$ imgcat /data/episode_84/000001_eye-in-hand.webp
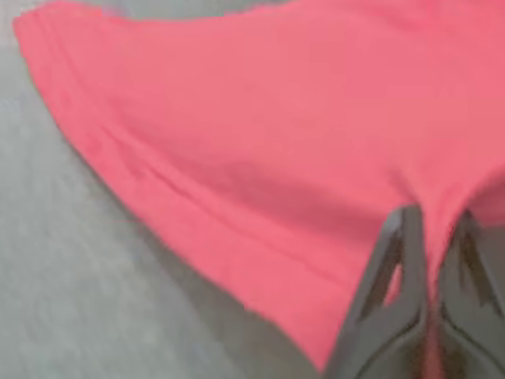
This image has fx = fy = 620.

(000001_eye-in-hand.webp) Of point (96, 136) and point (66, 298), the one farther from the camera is point (96, 136).
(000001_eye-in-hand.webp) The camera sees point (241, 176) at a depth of 176mm.
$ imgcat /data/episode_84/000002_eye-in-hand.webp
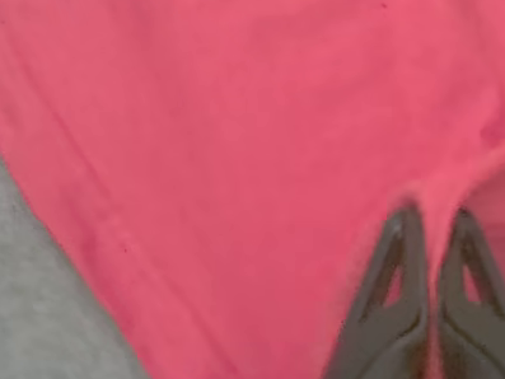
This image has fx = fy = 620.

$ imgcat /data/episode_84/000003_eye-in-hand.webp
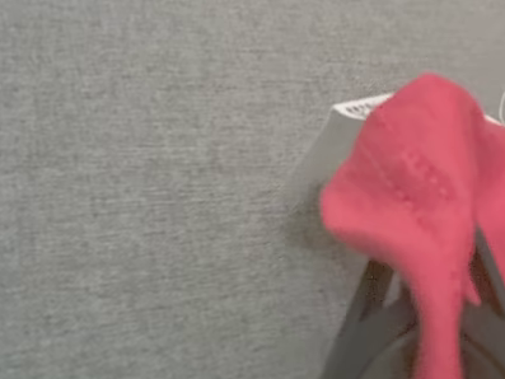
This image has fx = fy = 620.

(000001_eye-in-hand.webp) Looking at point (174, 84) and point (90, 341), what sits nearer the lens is point (90, 341).
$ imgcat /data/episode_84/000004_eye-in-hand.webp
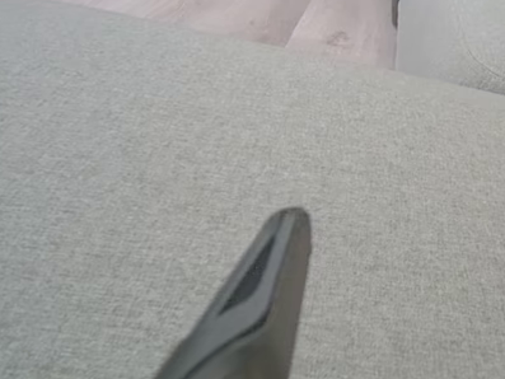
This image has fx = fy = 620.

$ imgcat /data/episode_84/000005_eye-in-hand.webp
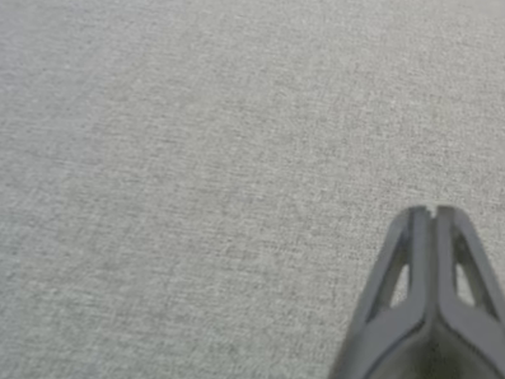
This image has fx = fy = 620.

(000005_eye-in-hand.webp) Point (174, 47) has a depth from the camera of 284mm.
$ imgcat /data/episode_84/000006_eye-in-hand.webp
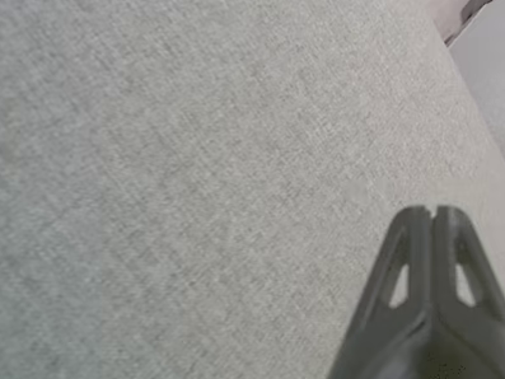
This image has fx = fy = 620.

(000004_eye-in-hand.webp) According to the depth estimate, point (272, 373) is 85mm from the camera.
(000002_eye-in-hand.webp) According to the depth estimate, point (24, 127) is 175mm from the camera.
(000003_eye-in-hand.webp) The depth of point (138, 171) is 162mm.
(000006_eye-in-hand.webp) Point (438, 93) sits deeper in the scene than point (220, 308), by 161mm.
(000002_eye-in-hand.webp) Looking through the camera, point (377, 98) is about 197mm away.
